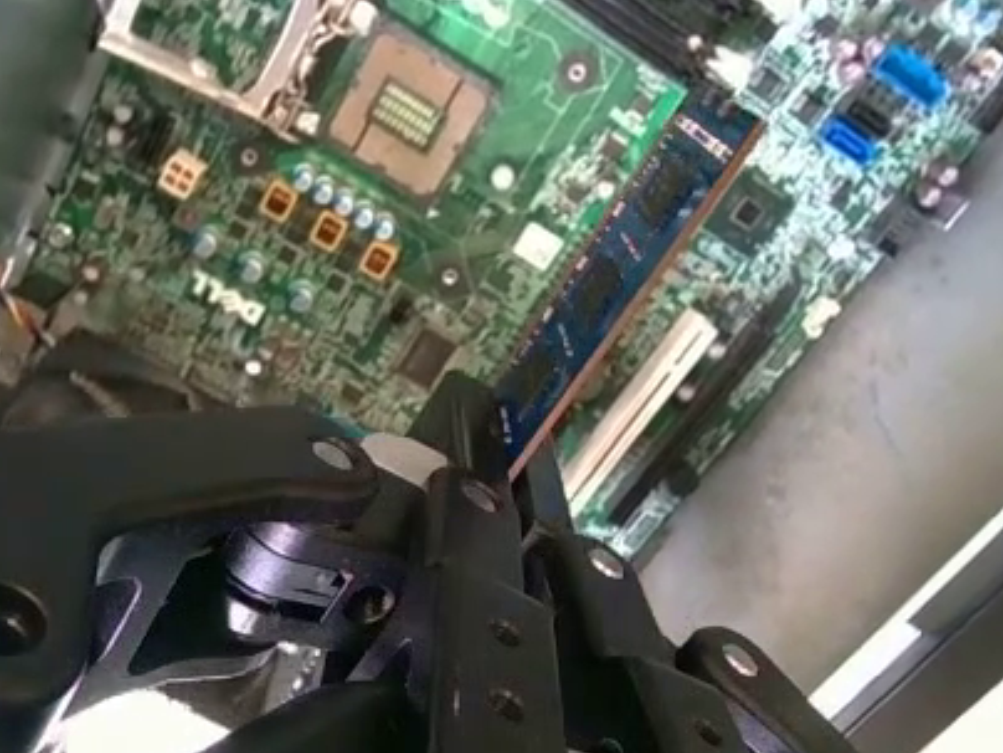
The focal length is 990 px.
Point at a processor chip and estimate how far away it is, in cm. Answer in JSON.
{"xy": [413, 105], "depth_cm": 30.5}
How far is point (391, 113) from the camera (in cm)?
30.6
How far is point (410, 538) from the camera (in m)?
0.116
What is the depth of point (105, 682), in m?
0.090
